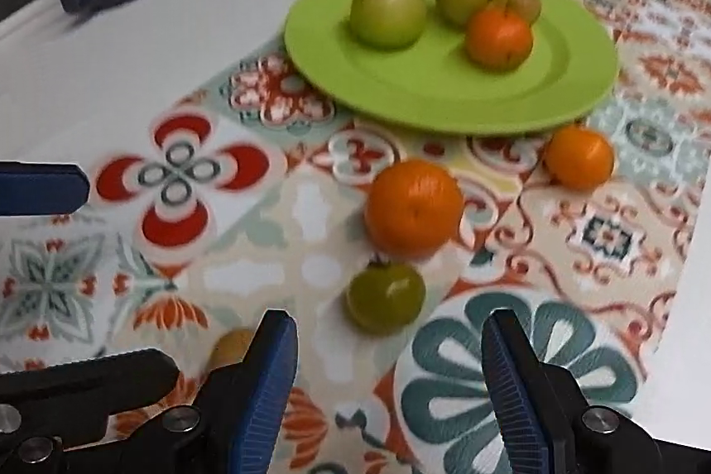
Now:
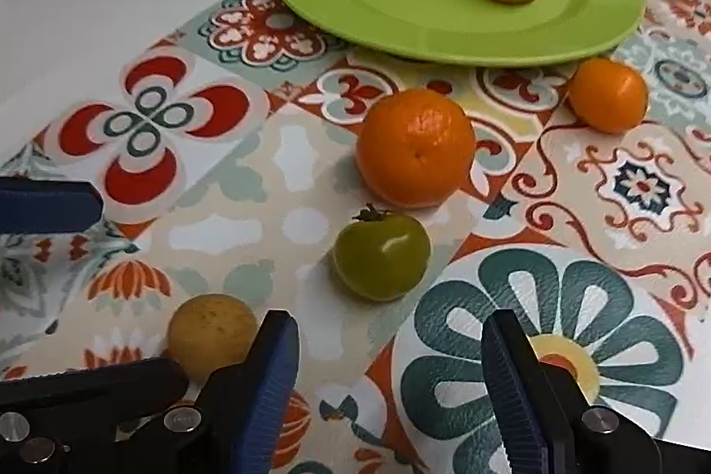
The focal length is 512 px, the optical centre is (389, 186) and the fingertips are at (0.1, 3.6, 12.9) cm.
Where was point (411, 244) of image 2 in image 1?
[410, 287]
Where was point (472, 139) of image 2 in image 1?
[460, 200]
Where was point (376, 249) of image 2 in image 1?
[382, 291]
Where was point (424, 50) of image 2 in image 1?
[421, 118]
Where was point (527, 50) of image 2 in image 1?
[511, 117]
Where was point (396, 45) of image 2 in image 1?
[396, 112]
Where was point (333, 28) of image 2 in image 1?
[341, 95]
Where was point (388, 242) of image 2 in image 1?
[392, 286]
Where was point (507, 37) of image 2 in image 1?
[494, 104]
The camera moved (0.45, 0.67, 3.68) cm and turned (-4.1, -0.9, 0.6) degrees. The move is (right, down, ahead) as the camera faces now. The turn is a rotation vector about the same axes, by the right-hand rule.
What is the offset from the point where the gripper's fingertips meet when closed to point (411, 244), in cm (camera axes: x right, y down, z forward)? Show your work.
Match in image 1: (410, 287)
Lens distortion: small
Corrected for the turn = (410, 287) rotated by (4.1, 0.9, -0.6) degrees = (419, 249)
Disparity in x = 419 - 411 = 8 px, too small to triangulate
Depth by eye: about 14.9 cm
Right of the camera = (x - centre x) * depth / focal length = (411 - 389) * 14.9 / 512 = 0.6 cm
Down from the camera = (y - centre y) * depth / focal length = (244 - 186) * 14.9 / 512 = 1.7 cm
From the fingertips = (right, down, depth) - fingertips = (0.6, 1.7, 14.9) - (0.1, 3.6, 12.9) = (0.5, -1.9, 2.0) cm
Between the fingers? no
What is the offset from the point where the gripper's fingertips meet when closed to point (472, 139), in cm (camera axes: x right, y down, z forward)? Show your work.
Match in image 1: (460, 200)
Lens distortion: small
Corrected for the turn = (460, 200) rotated by (4.1, 0.9, -0.6) degrees = (468, 163)
Disparity in y = 163 - 139 = 24 px
Pixels from centre = 163 - 186 = -23 px
Depth = (focal length * move down - pixels from centre * move ahead) / disparity = (512 * 0.67 - (-23) * 3.68) / 24 = (343.04 - (-84.64)) / 24 = 427.68 / 24 = 17.8 cm
Right of the camera = (x - centre x) * depth / focal length = (472 - 389) * 17.8 / 512 = 2.9 cm
Down from the camera = (y - centre y) * depth / focal length = (139 - 186) * 17.8 / 512 = -1.6 cm
From the fingertips = (right, down, depth) - fingertips = (2.9, -1.6, 17.8) - (0.1, 3.6, 12.9) = (2.8, -5.2, 4.9) cm
Between the fingers? no
